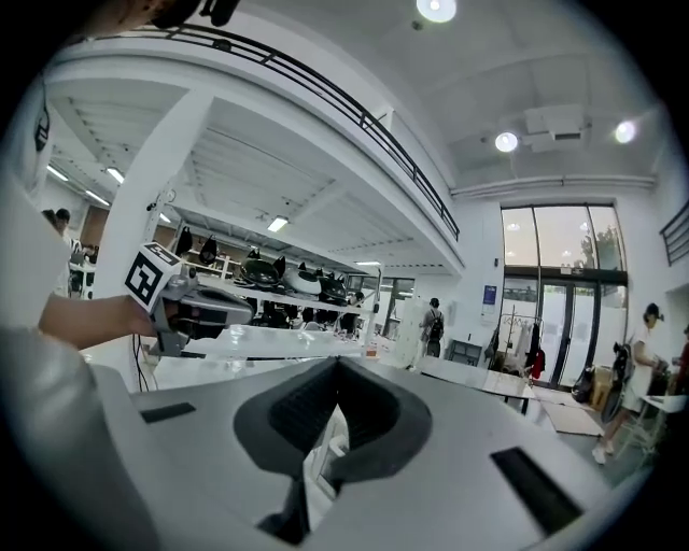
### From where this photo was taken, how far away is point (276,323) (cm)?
Around 184.1 cm.

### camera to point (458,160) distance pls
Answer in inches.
Estimated at 137.5 in.

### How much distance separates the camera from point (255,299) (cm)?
Its depth is about 150.8 cm.

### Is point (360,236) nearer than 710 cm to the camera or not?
Yes.

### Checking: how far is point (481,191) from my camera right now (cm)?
The camera is 324.6 cm from point (481,191).

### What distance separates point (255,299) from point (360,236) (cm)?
Around 258.3 cm, point to point.

